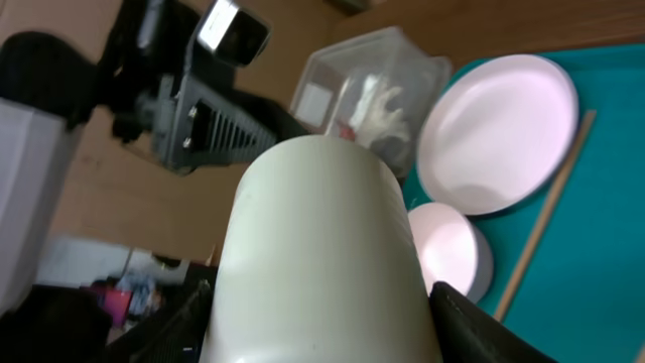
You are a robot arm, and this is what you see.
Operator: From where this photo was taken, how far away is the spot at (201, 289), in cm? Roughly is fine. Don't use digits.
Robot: nine centimetres
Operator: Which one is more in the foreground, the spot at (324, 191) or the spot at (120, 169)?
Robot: the spot at (324, 191)
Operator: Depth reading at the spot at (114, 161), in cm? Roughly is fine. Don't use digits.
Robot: seventy-six centimetres
